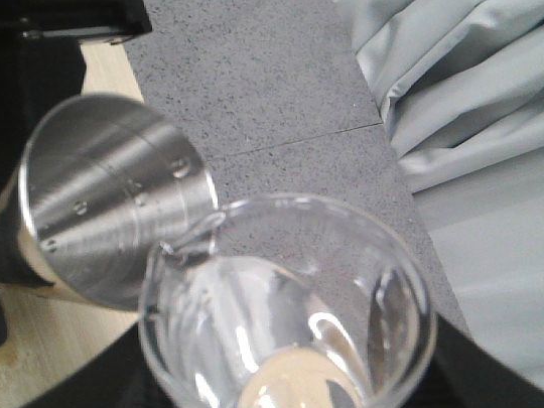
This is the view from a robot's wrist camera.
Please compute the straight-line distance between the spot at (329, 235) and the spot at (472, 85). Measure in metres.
0.417
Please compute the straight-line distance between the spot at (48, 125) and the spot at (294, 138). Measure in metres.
0.322
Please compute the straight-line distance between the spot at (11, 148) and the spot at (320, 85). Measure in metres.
0.365
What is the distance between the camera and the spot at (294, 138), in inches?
16.1
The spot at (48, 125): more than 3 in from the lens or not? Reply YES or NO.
YES
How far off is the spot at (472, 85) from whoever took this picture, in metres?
0.464
